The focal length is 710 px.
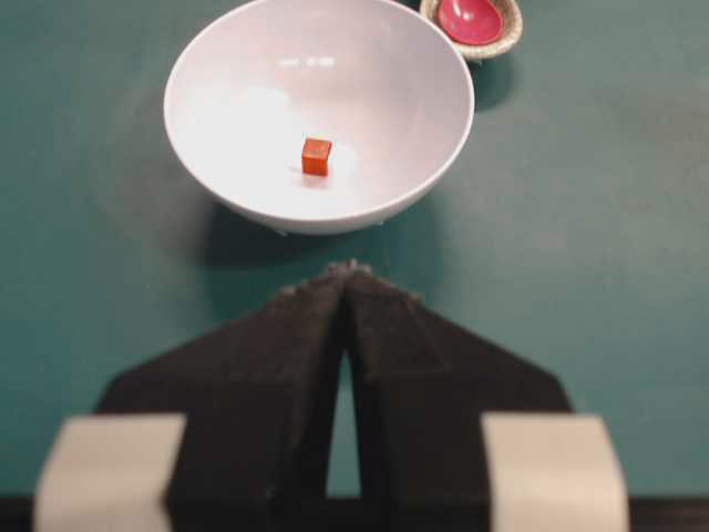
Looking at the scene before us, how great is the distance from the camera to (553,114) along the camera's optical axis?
378mm

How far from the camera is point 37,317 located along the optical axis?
321 millimetres

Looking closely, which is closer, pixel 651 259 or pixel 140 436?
pixel 140 436

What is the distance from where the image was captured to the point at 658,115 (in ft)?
1.235

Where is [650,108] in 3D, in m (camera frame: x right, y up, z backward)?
(0.167, 0.083, -0.379)

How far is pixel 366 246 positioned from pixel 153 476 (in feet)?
0.888

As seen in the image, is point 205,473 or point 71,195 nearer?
point 205,473

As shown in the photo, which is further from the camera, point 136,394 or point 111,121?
point 111,121

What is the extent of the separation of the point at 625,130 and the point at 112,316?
27.6cm

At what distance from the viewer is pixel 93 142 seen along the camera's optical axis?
0.372m

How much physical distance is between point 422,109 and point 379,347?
0.261 metres

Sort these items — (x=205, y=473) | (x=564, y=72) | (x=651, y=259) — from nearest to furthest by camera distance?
(x=205, y=473), (x=651, y=259), (x=564, y=72)

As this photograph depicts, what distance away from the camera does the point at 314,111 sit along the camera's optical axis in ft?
1.218

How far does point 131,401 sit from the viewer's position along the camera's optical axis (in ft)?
0.267

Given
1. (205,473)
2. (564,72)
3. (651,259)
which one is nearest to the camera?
(205,473)

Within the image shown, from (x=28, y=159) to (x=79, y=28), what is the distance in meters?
0.098

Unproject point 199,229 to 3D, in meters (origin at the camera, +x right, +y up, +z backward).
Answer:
(-0.069, 0.015, -0.344)

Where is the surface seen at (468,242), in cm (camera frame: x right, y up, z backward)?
(6.0, 0.9, -33.8)

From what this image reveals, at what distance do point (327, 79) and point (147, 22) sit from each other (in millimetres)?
125

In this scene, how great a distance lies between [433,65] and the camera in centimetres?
33.6

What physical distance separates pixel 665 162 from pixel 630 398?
133mm

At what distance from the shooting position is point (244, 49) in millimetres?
351

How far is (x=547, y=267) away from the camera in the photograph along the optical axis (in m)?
0.331
